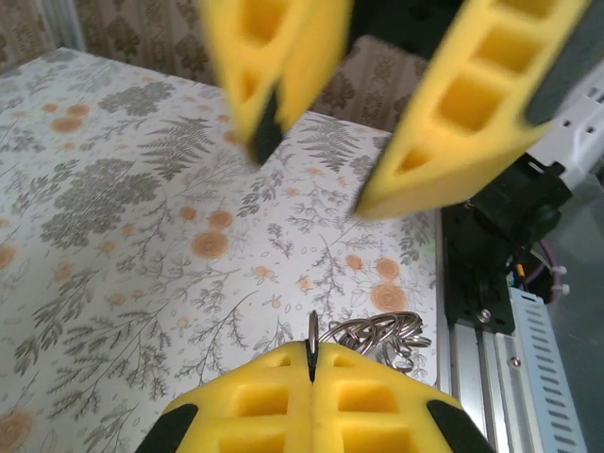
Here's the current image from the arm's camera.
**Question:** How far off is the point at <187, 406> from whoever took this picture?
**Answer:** About 2.5 inches

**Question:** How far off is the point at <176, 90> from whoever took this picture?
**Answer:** About 24.8 inches

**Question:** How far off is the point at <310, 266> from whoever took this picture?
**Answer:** About 16.0 inches

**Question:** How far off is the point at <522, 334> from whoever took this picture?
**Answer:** About 15.2 inches

